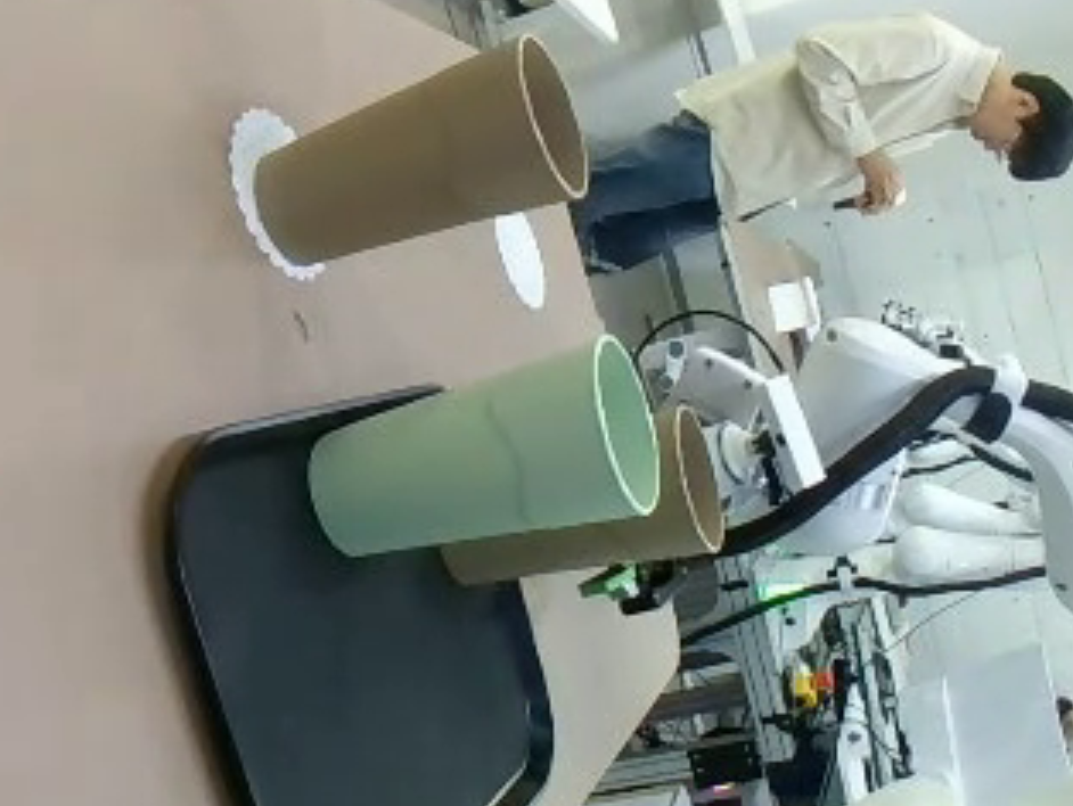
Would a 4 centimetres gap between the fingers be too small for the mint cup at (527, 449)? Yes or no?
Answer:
Yes
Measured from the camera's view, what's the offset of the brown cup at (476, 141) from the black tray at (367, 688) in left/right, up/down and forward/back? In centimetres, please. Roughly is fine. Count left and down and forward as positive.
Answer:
-6, -26, -6
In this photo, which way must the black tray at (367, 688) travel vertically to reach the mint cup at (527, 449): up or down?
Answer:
up
